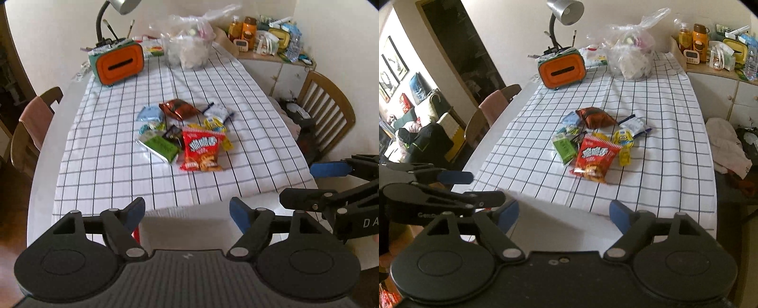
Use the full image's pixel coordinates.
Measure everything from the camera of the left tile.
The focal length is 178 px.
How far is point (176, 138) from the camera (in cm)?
42.9
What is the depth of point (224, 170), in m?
0.41
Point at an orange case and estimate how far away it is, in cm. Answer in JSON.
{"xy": [118, 63], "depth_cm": 54.3}
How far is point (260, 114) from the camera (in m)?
0.53
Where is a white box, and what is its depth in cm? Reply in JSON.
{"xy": [185, 227], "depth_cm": 32.5}
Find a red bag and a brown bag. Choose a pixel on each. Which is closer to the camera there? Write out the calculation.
Red bag: pixel (201, 151), depth ≈ 39.4 cm
Brown bag: pixel (178, 109), depth ≈ 44.7 cm
Compare the depths: 39.4 < 44.7
Closer: red bag
